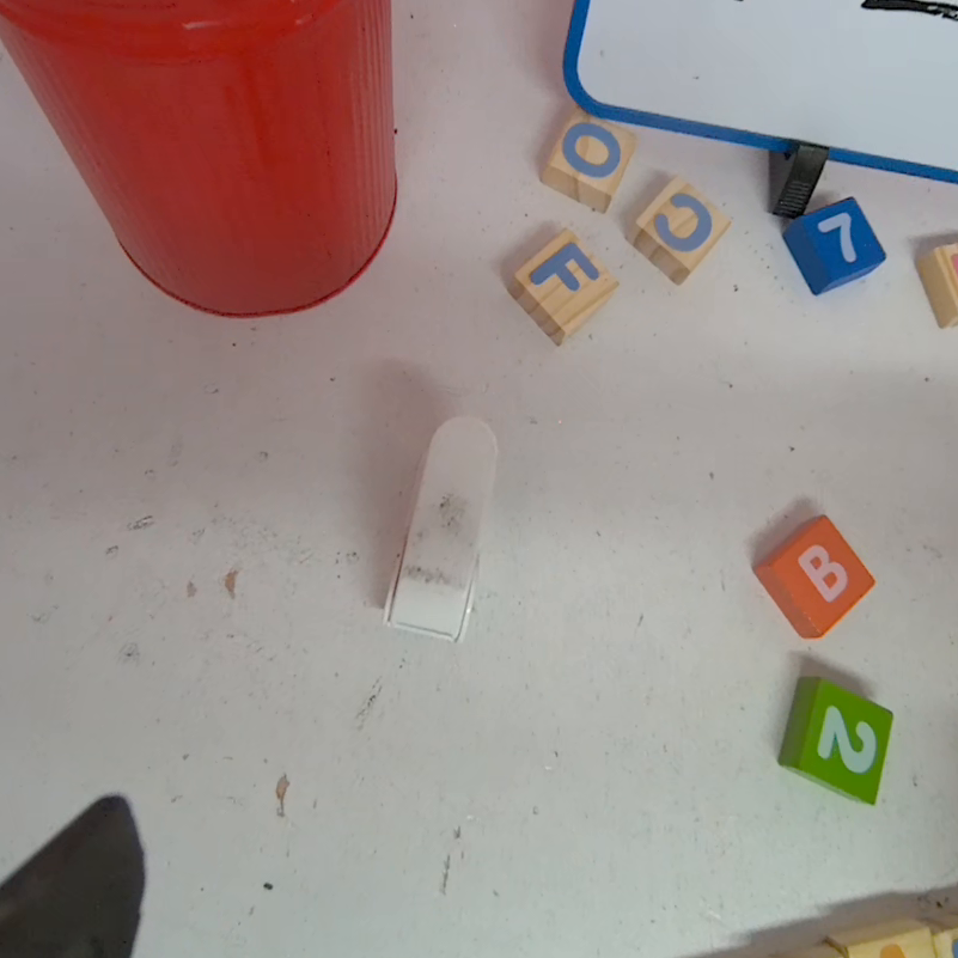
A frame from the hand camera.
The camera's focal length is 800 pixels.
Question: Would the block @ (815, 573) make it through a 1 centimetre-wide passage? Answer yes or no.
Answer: No.

